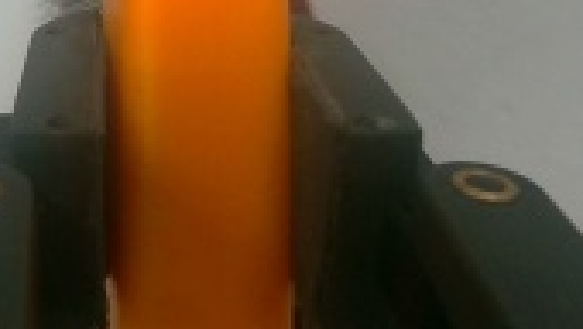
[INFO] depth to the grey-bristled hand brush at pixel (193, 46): 82 millimetres
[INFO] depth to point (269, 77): 87 millimetres
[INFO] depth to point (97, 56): 87 millimetres
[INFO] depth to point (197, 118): 84 millimetres
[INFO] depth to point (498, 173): 81 millimetres
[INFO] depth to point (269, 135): 88 millimetres
